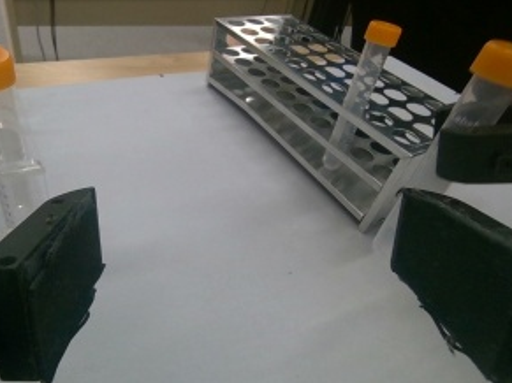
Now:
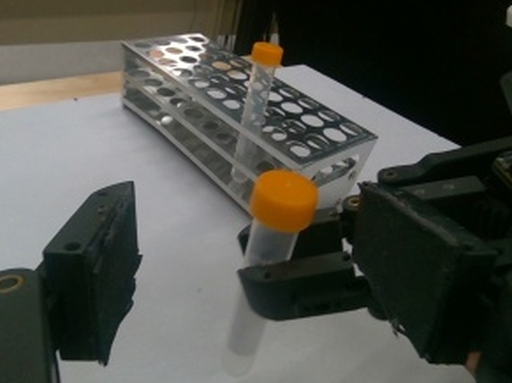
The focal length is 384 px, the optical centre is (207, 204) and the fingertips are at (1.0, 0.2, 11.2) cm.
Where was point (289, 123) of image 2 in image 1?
[393, 111]
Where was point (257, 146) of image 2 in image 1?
[358, 131]
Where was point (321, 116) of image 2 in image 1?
[427, 106]
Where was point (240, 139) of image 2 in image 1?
[338, 123]
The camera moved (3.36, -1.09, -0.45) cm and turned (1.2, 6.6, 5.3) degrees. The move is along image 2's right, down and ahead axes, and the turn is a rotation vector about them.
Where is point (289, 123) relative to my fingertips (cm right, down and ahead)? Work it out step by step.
In image 1: (393, 111)
Lens distortion: small
With the camera's turn undone = (393, 111) rotated by (-1.2, -6.6, -5.3) degrees = (332, 110)
Shift in x = 332 - 289 = 43 px
Pixels from centre = 332 - 207 = 125 px
Depth = (focal length * move right - pixels from centre * move ahead) / shift = (384 * 3.36 - 125 * (-0.45)) / 43 = (1290.24 - (-56.25)) / 43 = 1346.49 / 43 = 31.3 cm
Right of the camera = (x - centre x) * depth / focal length = (289 - 207) * 31.3 / 384 = 6.7 cm
Down from the camera = (y - centre y) * depth / focal length = (123 - 204) * 31.3 / 384 = -6.6 cm
Offset = (right, down, depth) - fingertips = (6.7, -6.6, 31.3) - (1.0, 0.2, 11.2) = (5.7, -6.8, 20.1) cm
Between the fingers? no
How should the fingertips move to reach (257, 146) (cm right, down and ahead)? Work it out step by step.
In image 1: (358, 131)
Lens distortion: small
With the camera's turn undone = (358, 131) rotated by (-1.2, -6.6, -5.3) degrees = (302, 131)
Shift in x = 302 - 257 = 45 px
Pixels from centre = 302 - 207 = 95 px
Depth = (focal length * move right - pixels from centre * move ahead) / shift = (384 * 3.36 - 95 * (-0.45)) / 45 = (1290.24 - (-42.75)) / 45 = 1332.99 / 45 = 29.6 cm
Right of the camera = (x - centre x) * depth / focal length = (257 - 207) * 29.6 / 384 = 3.9 cm
Down from the camera = (y - centre y) * depth / focal length = (146 - 204) * 29.6 / 384 = -4.5 cm
Offset = (right, down, depth) - fingertips = (3.9, -4.5, 29.6) - (1.0, 0.2, 11.2) = (2.9, -4.7, 18.4) cm
Between the fingers? no
